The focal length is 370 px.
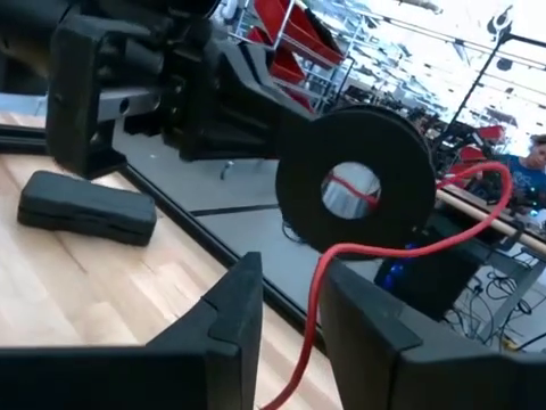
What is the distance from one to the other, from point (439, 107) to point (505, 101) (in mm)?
684

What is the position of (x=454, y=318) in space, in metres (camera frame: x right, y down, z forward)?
(1.178, 0.737, 2.434)

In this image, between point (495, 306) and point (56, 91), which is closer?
point (56, 91)

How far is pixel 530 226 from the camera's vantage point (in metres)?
2.143

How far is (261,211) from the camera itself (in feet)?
9.440

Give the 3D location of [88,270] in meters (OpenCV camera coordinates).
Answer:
(-0.205, 0.073, 0.397)

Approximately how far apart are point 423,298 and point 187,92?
8.150ft

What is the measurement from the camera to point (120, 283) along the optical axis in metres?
0.403

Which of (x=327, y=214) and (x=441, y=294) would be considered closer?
(x=327, y=214)

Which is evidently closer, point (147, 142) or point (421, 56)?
point (147, 142)

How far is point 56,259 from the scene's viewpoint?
0.393m

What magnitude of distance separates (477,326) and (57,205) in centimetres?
269.5

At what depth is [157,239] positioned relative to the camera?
513 millimetres

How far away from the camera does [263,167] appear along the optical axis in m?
3.995

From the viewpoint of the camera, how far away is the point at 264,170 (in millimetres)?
3957

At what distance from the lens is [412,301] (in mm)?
2391

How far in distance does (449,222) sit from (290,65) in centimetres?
182.2
